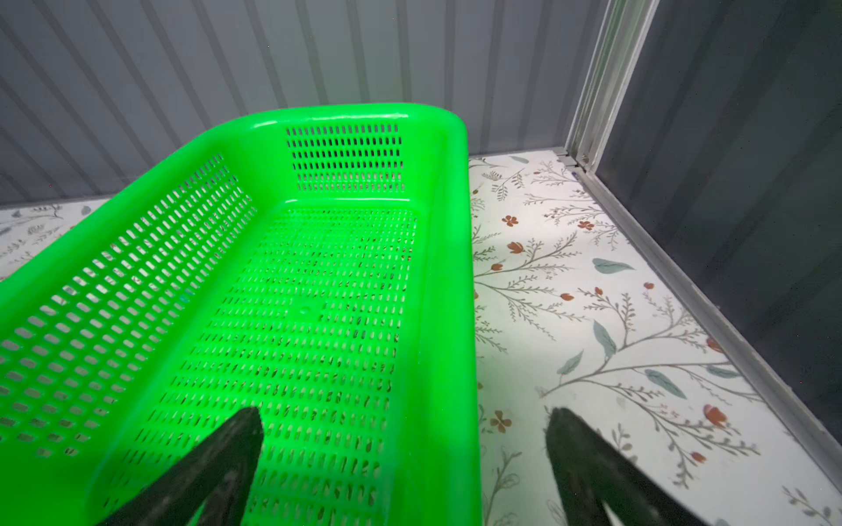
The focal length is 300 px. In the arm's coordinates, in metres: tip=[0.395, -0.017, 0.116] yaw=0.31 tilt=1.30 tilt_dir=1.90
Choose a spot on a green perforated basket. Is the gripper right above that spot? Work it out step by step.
Green perforated basket: at (267, 280)
Going straight down, the gripper lands at: (413, 494)
Error right in the picture ≈ -0.128 m
Error up in the picture ≈ 0.149 m
Picture right, in the arm's axes = (cos(yaw), sin(yaw)) = (cos(0.31), sin(0.31)) = (0.952, 0.305)
Picture up, in the arm's axes = (-sin(yaw), cos(yaw)) = (-0.305, 0.952)
Move = error right · picture right + error up · picture up = -0.128 · (0.952, 0.305) + 0.149 · (-0.305, 0.952) = (-0.167, 0.103) m
New position = tip + move = (0.395, -0.017) + (-0.167, 0.103) = (0.228, 0.086) m
Distance to move = √((-0.167)² + 0.103²) = 0.196 m
Lined up (within 0.02 m)? 0.196 ≥ 0.02, so no
